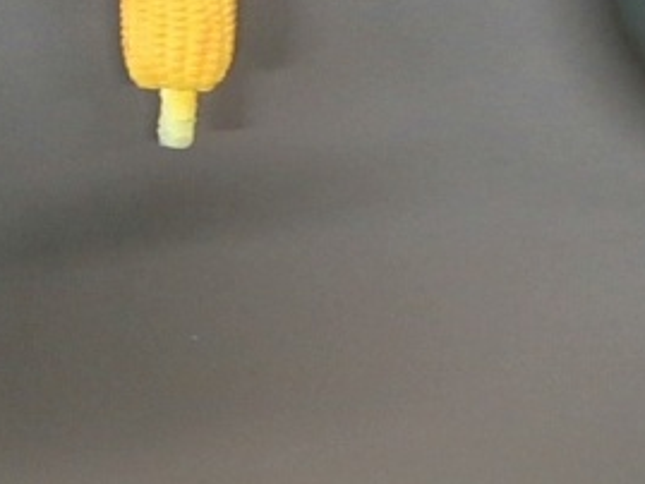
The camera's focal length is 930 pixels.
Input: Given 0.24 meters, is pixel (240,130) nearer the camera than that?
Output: No.
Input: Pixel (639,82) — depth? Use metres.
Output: The depth is 0.433 meters.
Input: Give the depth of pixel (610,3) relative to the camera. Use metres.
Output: I'd estimate 0.419 meters.
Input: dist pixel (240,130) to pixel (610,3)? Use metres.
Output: Looks like 0.181 meters.
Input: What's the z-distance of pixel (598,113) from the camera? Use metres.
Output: About 0.440 meters from the camera.
